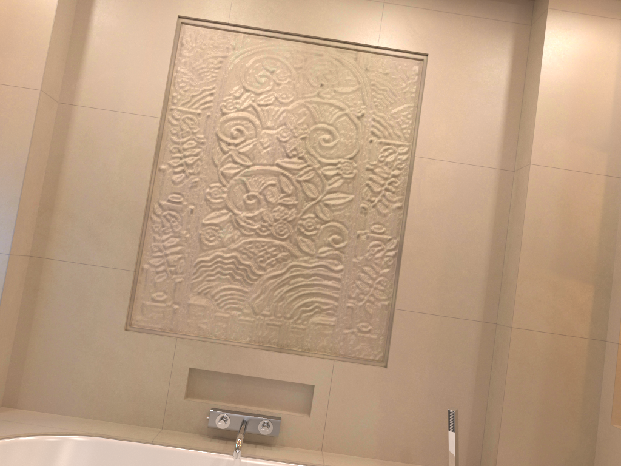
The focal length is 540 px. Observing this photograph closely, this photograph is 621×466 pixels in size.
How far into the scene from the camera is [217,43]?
229cm

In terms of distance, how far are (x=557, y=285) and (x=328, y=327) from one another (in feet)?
2.97

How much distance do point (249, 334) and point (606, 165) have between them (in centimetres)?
157

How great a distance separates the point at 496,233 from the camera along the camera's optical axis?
2.23 m

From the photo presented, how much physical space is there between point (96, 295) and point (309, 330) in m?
0.87

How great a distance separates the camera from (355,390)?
7.11 feet

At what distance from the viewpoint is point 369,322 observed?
2.22 m

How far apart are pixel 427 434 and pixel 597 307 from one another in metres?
0.83

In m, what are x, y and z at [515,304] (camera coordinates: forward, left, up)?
(2.06, -0.79, -0.27)

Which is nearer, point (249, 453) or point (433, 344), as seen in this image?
point (249, 453)

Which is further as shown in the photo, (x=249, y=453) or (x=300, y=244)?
(x=300, y=244)

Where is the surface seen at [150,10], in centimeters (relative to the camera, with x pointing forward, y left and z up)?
(226, 67, 93)

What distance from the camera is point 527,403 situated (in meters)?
2.04

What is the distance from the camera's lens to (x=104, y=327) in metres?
2.16

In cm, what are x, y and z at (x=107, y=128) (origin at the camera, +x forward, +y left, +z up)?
(222, 84, 43)

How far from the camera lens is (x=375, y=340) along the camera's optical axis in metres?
2.21

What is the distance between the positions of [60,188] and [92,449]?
1022 mm

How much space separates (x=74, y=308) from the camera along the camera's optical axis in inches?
84.9

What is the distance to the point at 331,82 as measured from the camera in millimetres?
2289

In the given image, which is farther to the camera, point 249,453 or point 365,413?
point 365,413

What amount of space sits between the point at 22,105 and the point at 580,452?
2.50 m
